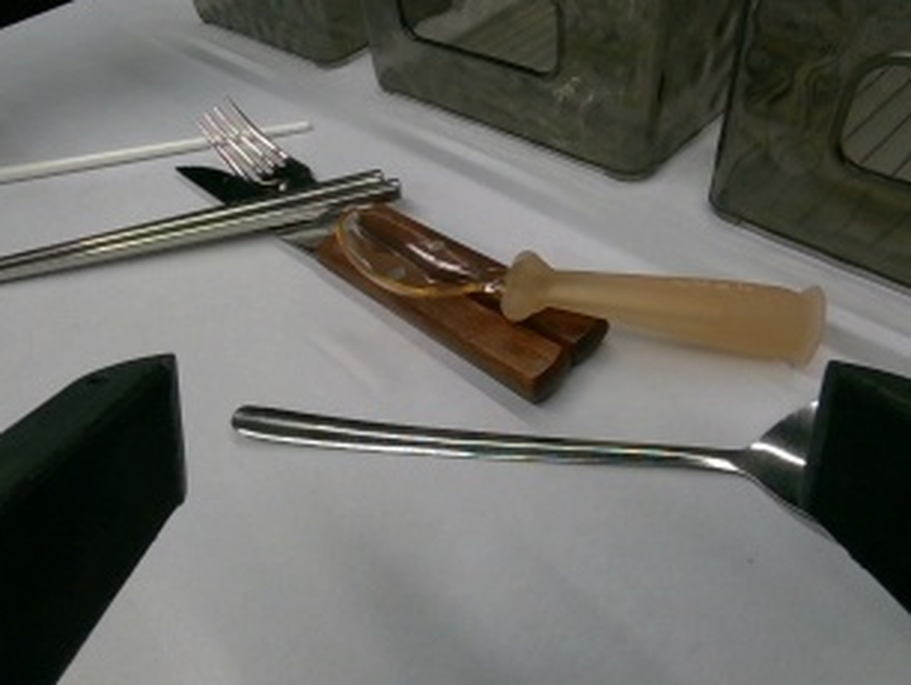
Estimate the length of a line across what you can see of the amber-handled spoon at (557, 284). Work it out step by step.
True size: about 13.5 cm
Endpoints: (340, 246), (820, 331)
Apparent size = sqrt((820 - 340)^2 + (331 - 246)^2) = 487 px
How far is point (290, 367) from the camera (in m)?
0.195
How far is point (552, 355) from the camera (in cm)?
17.0
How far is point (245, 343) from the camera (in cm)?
20.5
